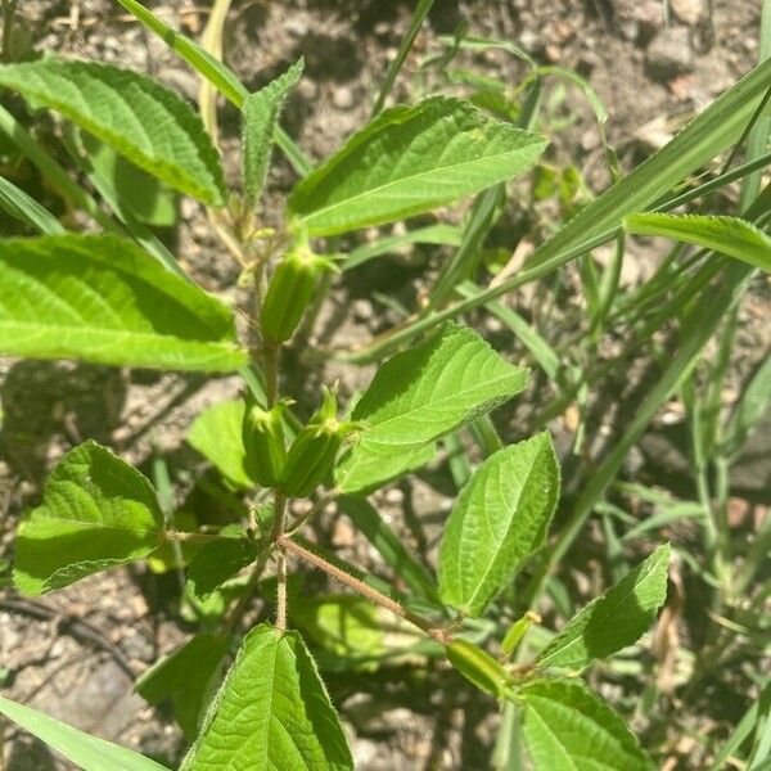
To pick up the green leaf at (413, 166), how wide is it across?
roughly 1.8 cm
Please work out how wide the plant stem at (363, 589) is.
roughly 0.2 cm
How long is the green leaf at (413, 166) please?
roughly 4.3 cm
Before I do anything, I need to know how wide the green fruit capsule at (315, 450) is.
roughly 0.7 cm
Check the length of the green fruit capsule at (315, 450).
roughly 1.8 cm
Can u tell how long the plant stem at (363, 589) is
roughly 3.6 cm
